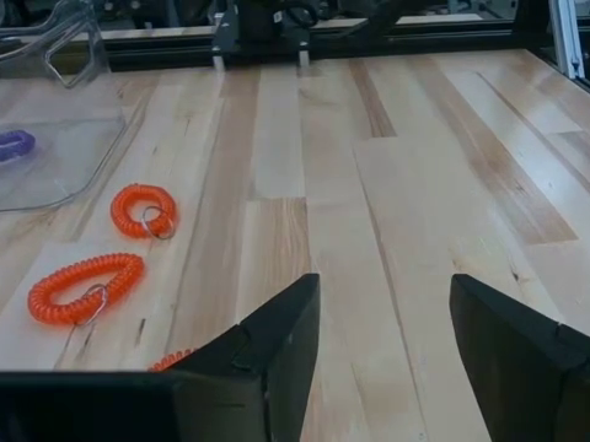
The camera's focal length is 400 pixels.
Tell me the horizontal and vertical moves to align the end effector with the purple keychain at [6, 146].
312 mm to the left, 2 mm up
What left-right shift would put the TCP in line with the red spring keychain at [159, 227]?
141 mm to the left
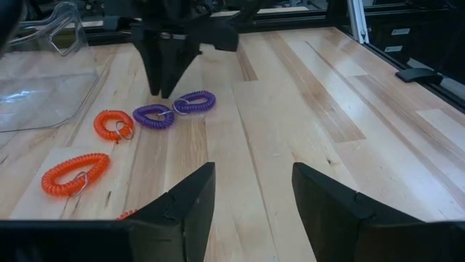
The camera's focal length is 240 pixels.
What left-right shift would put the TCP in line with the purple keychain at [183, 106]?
78 mm to the left
